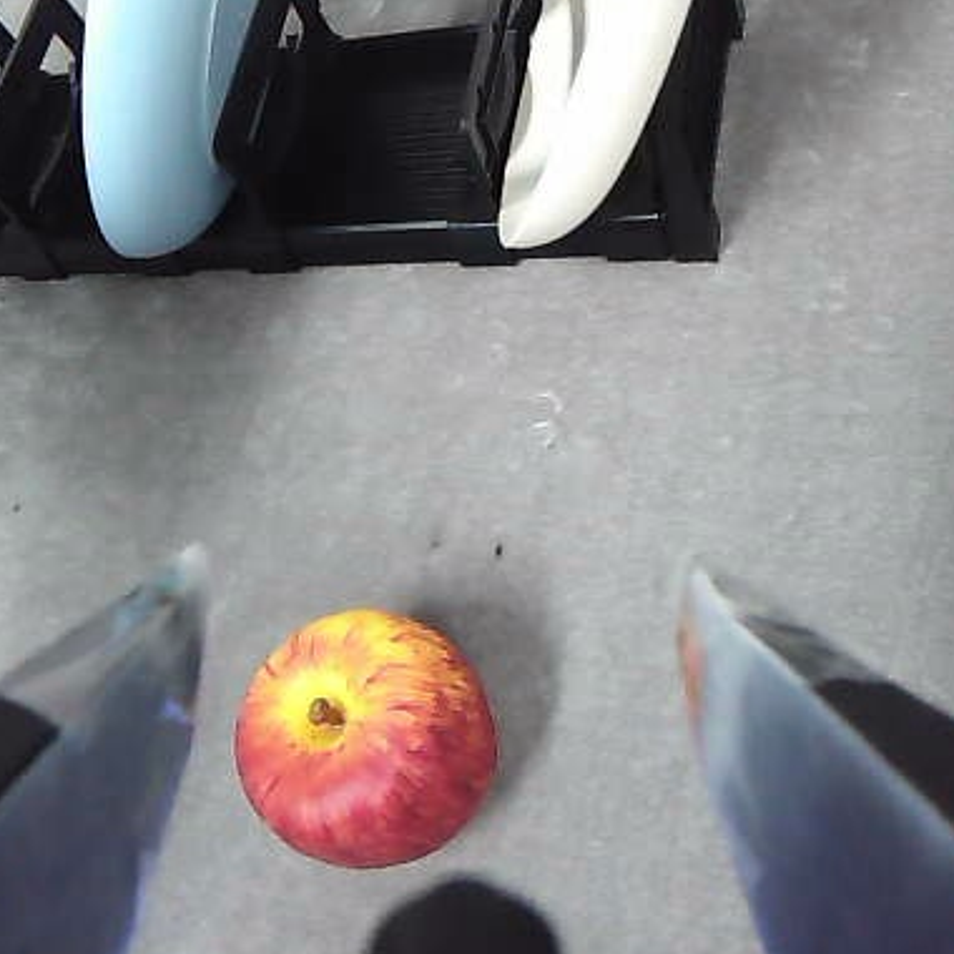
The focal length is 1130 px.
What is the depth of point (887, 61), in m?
0.423
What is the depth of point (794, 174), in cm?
41.5
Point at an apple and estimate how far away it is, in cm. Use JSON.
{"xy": [367, 739], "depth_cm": 30.6}
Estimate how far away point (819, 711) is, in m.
0.103
